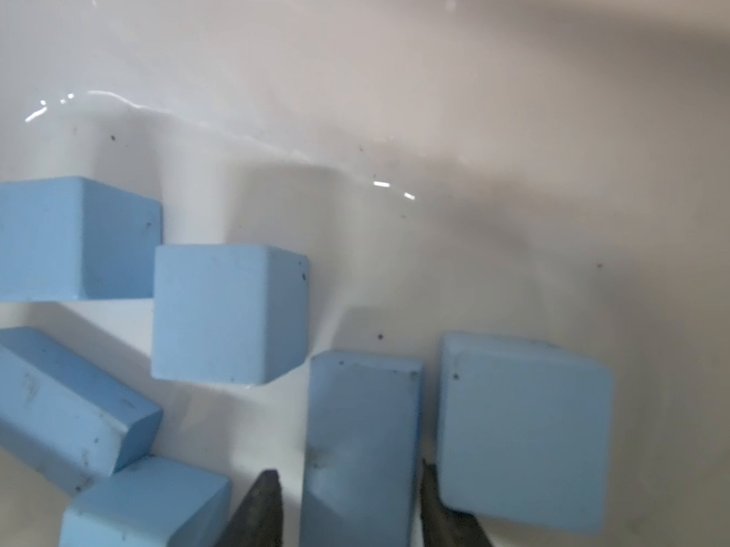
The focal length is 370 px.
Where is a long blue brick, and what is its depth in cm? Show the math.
Location: (359, 436)
Opposite edges: (303, 478), (415, 486)
Size in the image = √((415 − 303)² + (486 − 478)²) = 112 px
Real size ≈ 2.9 cm
Distance = focal length × real size ÷ size in the image = 370 × 2.9 ÷ 112 = 9.6 cm
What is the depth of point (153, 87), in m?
0.12
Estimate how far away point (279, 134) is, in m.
0.11
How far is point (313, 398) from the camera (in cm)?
9.8
